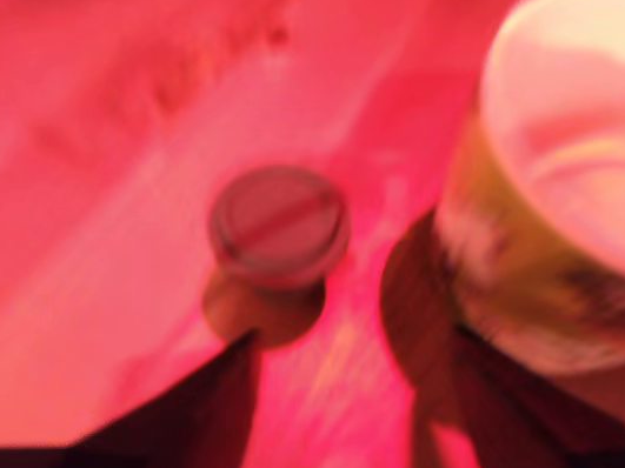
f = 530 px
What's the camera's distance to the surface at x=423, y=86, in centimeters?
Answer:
20.7 centimeters
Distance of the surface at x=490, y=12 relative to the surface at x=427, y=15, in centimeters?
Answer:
2.8 centimeters
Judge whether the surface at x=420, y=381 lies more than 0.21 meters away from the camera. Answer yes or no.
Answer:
No
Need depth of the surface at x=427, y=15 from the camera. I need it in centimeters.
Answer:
22.5 centimeters
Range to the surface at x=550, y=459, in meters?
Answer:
0.081 meters
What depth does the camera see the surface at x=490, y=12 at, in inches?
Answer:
8.9 inches
